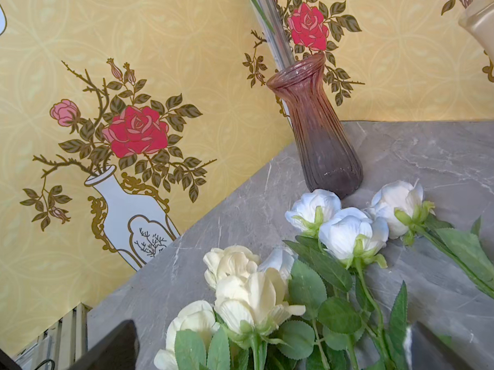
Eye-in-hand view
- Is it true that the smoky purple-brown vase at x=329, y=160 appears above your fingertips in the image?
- Yes.
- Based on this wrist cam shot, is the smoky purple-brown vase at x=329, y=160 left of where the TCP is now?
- no
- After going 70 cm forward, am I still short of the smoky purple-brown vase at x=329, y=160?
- no
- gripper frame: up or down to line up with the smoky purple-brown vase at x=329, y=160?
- Move the gripper down.
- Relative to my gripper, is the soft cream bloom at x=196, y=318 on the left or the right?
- Going by the photo, left.
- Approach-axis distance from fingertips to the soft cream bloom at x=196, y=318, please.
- Looks like 6.3 in.
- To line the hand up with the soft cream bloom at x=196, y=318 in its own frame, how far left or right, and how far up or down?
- It's 3.3 in left and 7.7 in down.
